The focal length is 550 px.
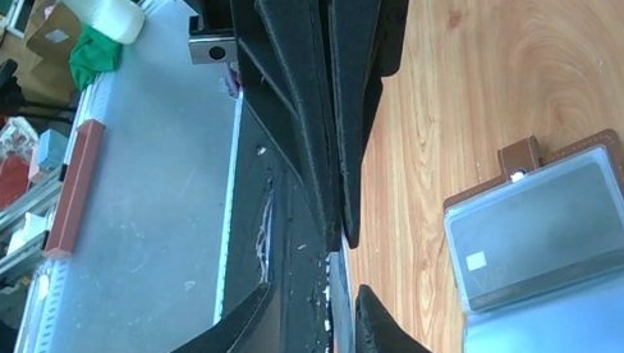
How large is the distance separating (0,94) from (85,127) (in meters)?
2.604

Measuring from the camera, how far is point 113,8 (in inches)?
33.93

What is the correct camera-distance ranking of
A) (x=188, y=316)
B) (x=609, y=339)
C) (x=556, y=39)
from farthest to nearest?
(x=188, y=316), (x=556, y=39), (x=609, y=339)

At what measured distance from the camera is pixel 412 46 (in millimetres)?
427

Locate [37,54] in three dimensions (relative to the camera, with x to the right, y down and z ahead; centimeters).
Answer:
(-160.6, -70.9, 335.9)

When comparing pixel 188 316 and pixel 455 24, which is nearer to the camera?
pixel 455 24

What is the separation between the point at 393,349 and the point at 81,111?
961 millimetres

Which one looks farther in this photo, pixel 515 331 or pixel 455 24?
pixel 455 24

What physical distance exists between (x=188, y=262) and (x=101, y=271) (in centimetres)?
18.4

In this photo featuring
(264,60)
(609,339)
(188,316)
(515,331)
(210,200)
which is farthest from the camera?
(210,200)

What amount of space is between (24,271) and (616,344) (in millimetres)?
833

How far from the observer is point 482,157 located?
33.8 centimetres

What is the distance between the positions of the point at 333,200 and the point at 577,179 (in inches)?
6.85

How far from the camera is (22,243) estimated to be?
841mm

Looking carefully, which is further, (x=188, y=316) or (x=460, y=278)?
(x=188, y=316)

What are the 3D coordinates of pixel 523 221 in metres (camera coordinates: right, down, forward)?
(0.112, 0.024, 0.285)

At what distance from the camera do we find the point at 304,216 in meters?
0.434

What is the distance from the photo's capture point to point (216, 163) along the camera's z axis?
560mm

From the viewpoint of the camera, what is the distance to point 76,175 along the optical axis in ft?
2.568

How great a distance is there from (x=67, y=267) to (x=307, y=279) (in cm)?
45.3

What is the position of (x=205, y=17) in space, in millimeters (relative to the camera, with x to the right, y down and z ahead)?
(-38, -56, 204)

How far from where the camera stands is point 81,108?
967 mm

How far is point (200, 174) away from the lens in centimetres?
57.3
